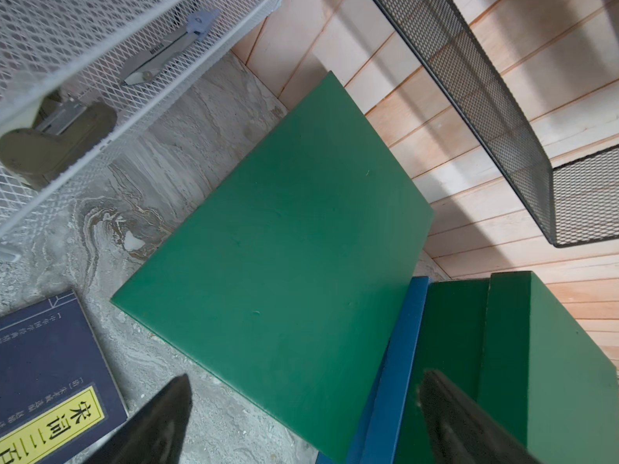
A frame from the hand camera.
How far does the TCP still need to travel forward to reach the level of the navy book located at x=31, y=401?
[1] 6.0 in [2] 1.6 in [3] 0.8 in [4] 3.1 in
4

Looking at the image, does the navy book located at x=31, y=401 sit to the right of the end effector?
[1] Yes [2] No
2

